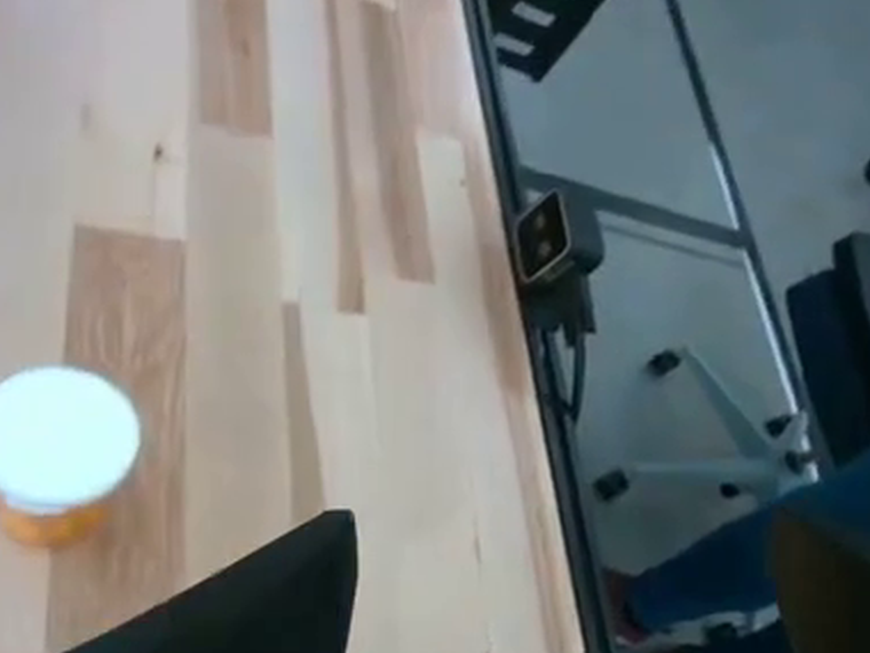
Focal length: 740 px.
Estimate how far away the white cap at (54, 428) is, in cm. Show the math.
True size ≈ 4.6 cm
Edge pixels: (54, 367), (54, 512)
Size in pixels = 512 - 367 = 145 px
Distance from the camera = focal length * true size / size in pixels = 740 * 4.6 / 145 = 23.5 cm
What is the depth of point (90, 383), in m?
0.24
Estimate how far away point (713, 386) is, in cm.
189.6
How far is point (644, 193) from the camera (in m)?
2.18
